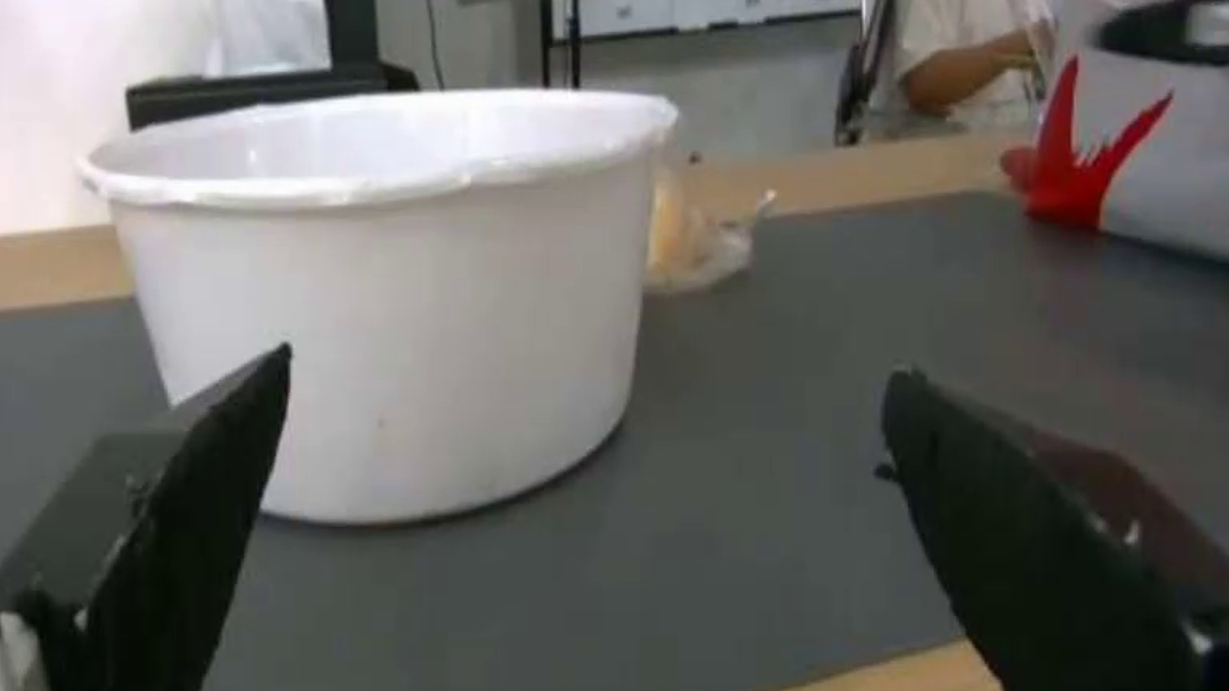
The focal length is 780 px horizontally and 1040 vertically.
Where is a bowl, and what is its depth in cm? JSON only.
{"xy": [399, 299], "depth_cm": 24.1}
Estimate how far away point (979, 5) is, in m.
1.951
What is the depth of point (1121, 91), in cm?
47.6
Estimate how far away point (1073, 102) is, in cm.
51.1
